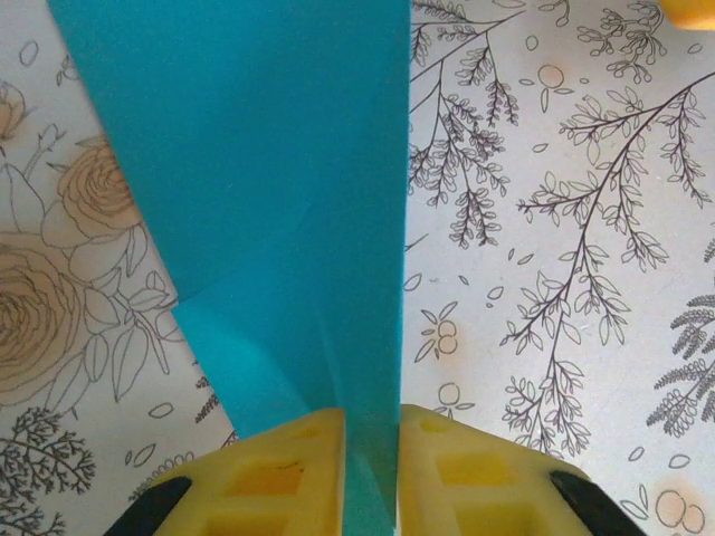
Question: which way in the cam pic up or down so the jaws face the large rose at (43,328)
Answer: up

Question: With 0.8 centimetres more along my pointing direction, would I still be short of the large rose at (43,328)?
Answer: yes

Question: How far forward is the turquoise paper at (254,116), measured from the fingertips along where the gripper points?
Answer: 6.2 centimetres

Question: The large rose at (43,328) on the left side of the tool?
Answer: yes

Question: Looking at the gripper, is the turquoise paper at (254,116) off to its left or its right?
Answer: left

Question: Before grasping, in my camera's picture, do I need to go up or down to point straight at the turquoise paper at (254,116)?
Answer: up

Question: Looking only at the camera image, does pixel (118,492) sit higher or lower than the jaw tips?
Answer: lower

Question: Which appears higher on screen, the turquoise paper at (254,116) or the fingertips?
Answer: the turquoise paper at (254,116)

